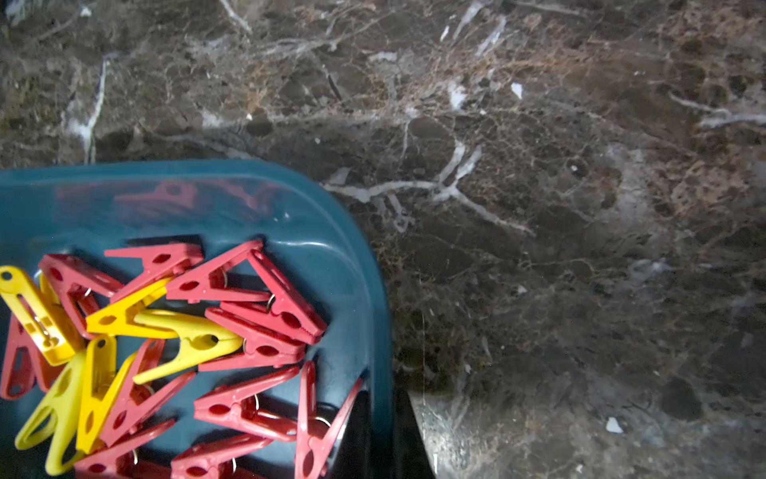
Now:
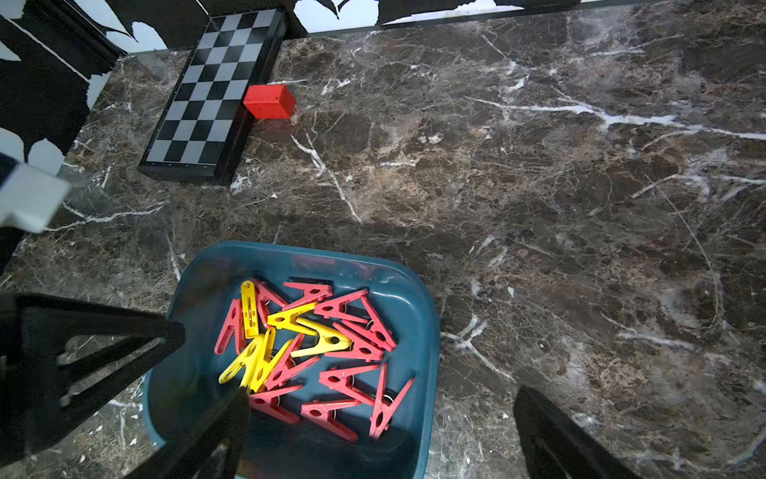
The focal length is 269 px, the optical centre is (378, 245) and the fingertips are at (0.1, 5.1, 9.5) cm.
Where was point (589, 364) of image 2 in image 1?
[653, 181]
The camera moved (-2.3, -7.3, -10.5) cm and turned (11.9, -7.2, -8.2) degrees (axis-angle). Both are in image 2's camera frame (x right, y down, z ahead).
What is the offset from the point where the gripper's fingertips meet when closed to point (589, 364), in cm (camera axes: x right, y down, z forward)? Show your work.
In image 1: (653, 181)
Lens distortion: small
With the camera's turn undone = (653, 181) rotated by (-11.9, 7.2, 8.2) degrees = (731, 280)
Disparity in x = 731 - 589 = 142 px
Pixels from centre = 731 - 378 = 353 px
Depth = (focal length * move right - pixels from centre * move ahead) / disparity = (269 * (-2.3) - 353 * (-10.5)) / 142 = (-618.7 - (-3706.5)) / 142 = 3087.8 / 142 = 21.7 cm
Right of the camera: about 17.0 cm
Down from the camera: about 9.0 cm
From the fingertips = (right, down, depth) - fingertips = (17.0, 9.0, 21.7) - (0.1, 5.1, 9.5) = (16.9, 3.9, 12.2) cm
Would closing now pinch that exact spot? no
